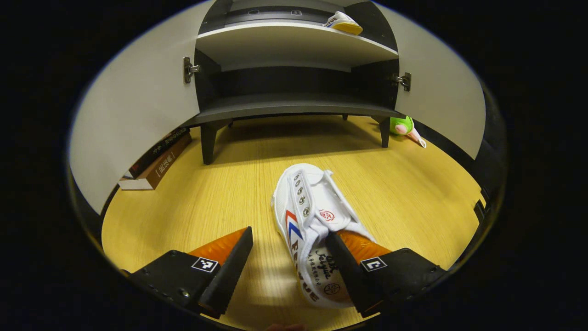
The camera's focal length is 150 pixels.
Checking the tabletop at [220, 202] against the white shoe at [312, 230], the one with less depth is the white shoe.
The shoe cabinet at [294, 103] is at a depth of 9.3 in.
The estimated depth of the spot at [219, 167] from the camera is 11.0 in.
